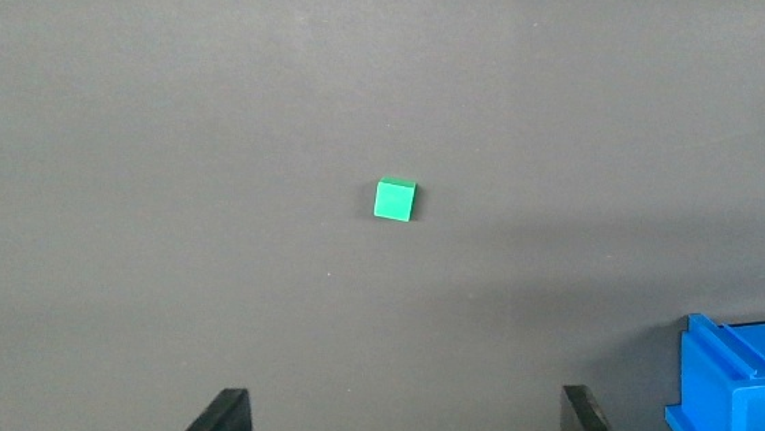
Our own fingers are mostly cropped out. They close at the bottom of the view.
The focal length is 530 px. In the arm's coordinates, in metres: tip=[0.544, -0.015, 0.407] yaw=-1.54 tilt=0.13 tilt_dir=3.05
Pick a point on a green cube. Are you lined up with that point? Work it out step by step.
Green cube: at (396, 192)
Where the gripper would land: (437, 197)
Error right in the image: about -0.041 m
Error up in the image: about 0.011 m
Image right, in the arm's axes = (cos(yaw), sin(yaw)) = (cos(-1.54), sin(-1.54)) = (0.031, -1.000)
Image up, in the arm's axes = (-sin(yaw), cos(yaw)) = (1.000, 0.031)
Move = error right * image right + error up * image up = -0.041 * (0.031, -1.000) + 0.011 * (1.000, 0.031) = (0.010, 0.041) m
New position = tip + move = (0.544, -0.015) + (0.010, 0.041) = (0.554, 0.026) m
Length of the move = sqrt(0.010^2 + 0.041^2) = 0.042 m
Lined up (within 0.02 m)? 0.042 >= 0.02, so no
